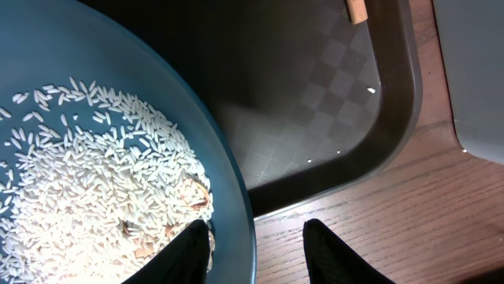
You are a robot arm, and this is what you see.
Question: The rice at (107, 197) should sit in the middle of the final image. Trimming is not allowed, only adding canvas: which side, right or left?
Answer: left

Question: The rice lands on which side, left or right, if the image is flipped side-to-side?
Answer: right

